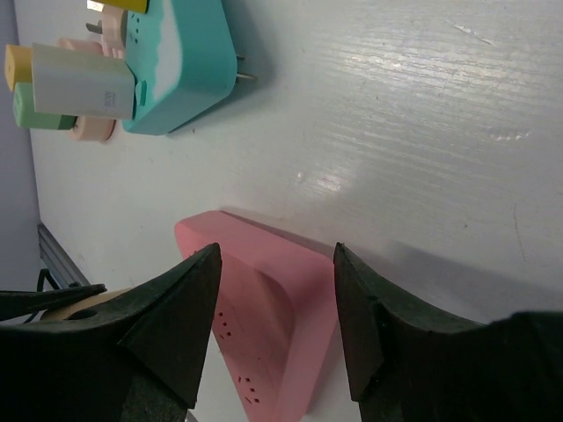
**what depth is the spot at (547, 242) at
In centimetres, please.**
12.1

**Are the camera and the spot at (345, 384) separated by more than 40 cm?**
no

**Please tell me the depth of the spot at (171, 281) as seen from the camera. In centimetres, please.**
9.9

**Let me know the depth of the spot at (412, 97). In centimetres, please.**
14.5

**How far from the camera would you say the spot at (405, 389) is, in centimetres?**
6.2

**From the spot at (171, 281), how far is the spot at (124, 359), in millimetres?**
36

